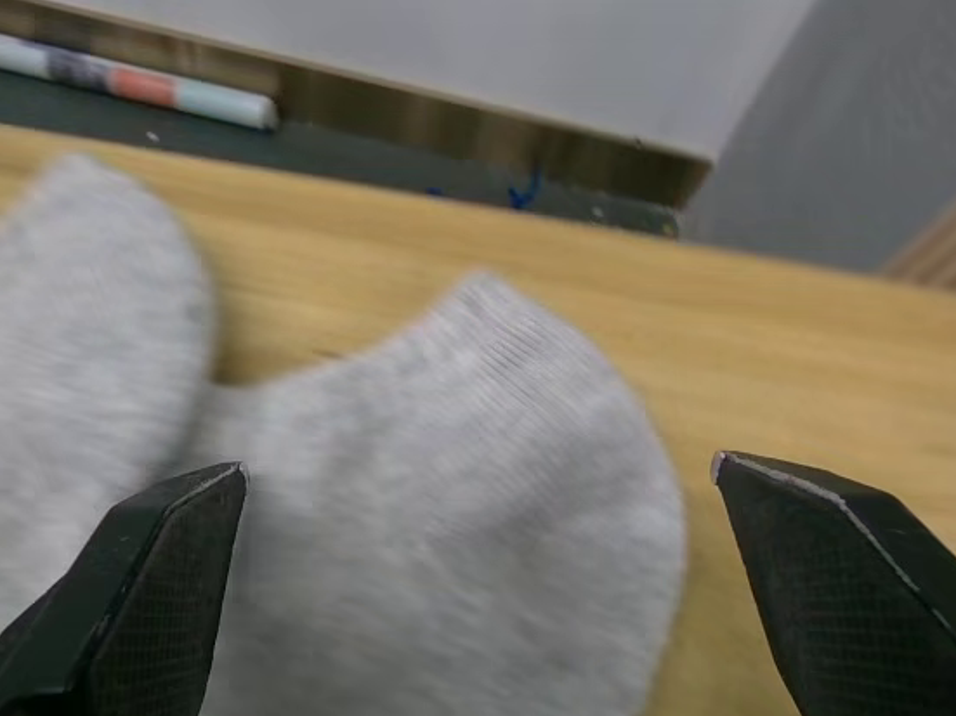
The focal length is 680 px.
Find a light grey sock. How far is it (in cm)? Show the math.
Location: (451, 598)
Edges: (240, 550), (682, 550)
Span in pixels = 682 - 240 = 442 px
True span ≈ 6.7 cm
Depth = focal length * true span / span in pixels = 680 * 6.7 / 442 = 10.3 cm
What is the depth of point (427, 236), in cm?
13.9
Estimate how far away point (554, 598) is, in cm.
10.1
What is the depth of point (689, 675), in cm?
9.9
